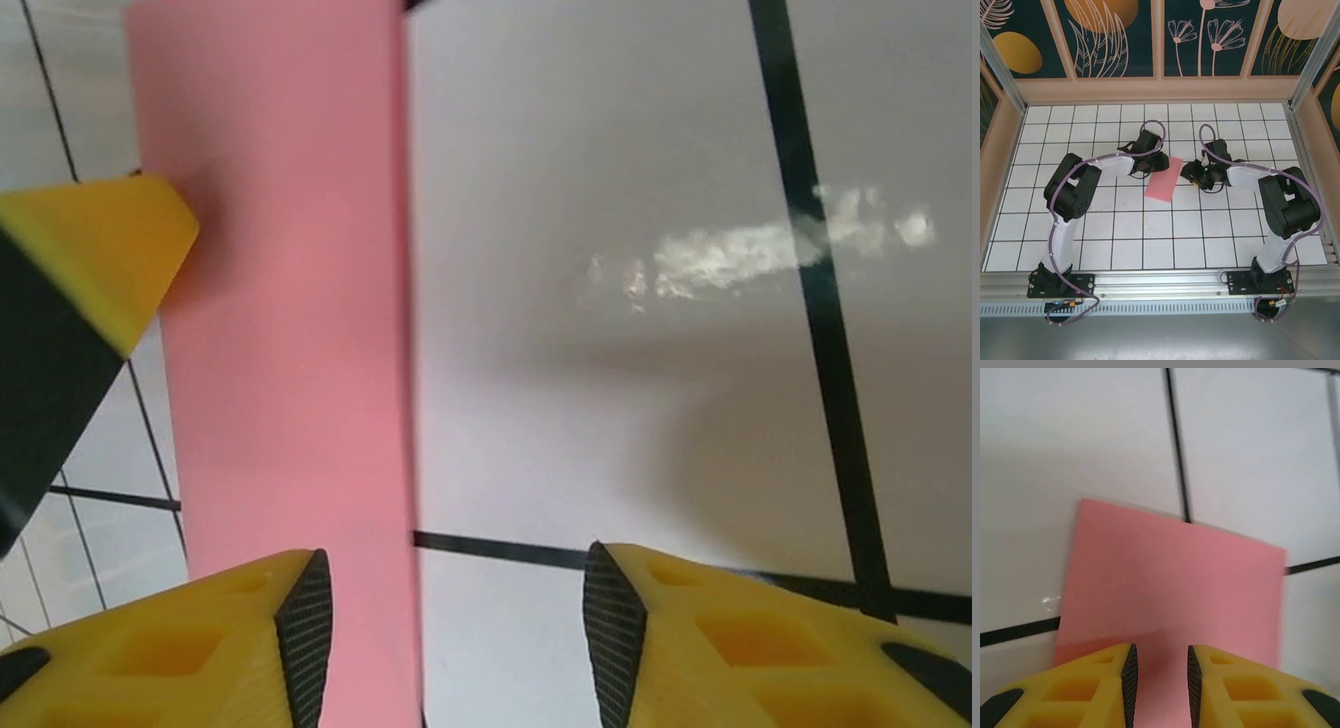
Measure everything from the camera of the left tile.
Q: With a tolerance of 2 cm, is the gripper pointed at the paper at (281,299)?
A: No.
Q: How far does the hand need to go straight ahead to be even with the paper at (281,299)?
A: About 0.071 m.
